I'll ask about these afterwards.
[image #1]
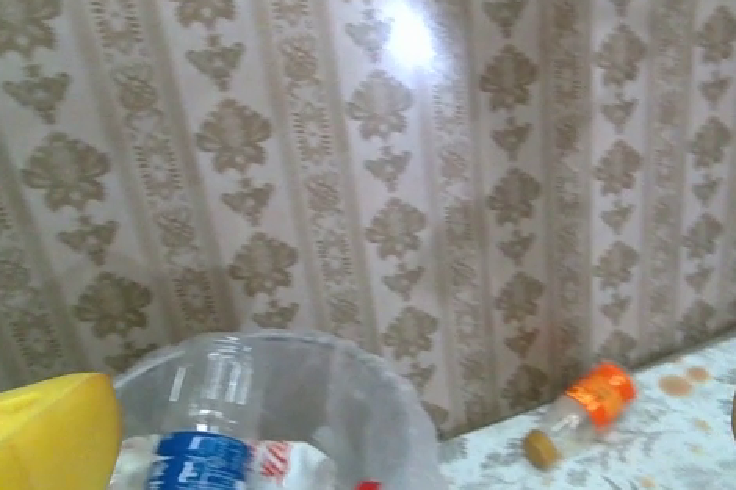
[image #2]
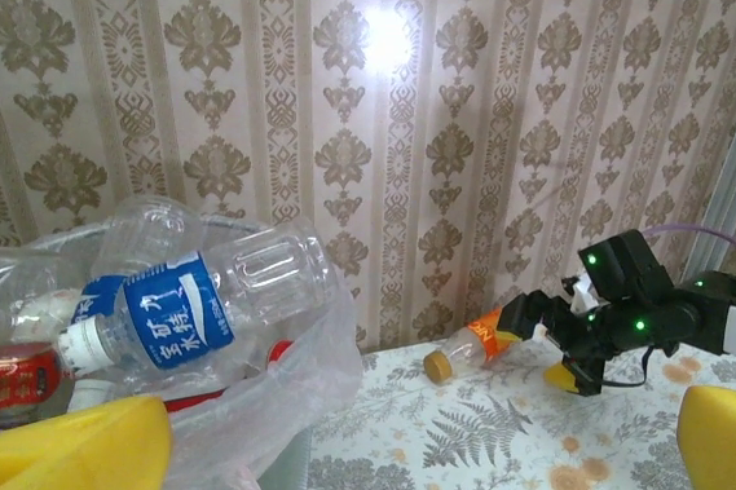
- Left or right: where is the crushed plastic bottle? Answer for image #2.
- Left
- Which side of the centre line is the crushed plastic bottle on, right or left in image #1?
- Right
